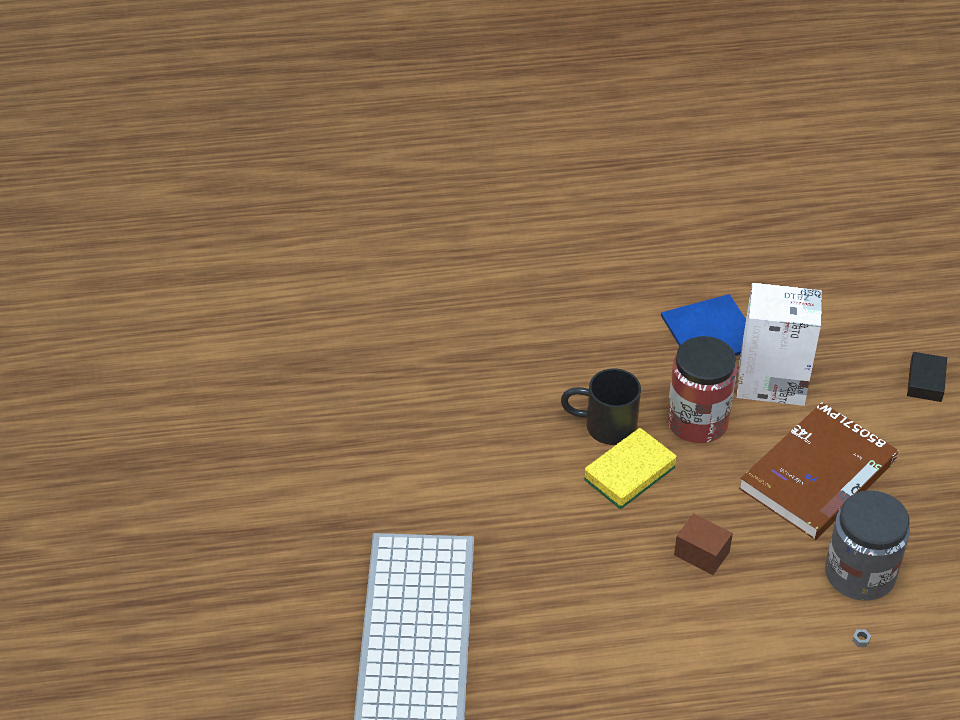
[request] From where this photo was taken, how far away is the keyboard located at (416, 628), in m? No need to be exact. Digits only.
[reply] 2.1
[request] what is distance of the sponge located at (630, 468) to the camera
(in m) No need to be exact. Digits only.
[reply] 2.3
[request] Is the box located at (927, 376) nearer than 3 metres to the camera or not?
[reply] Yes.
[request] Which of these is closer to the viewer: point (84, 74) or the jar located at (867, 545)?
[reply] jar located at (867, 545)
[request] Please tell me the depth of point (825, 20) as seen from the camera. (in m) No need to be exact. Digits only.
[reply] 3.0
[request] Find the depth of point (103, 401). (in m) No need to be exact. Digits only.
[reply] 2.4
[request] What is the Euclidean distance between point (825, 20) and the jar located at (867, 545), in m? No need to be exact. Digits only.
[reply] 1.2
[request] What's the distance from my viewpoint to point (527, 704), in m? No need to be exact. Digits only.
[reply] 2.1
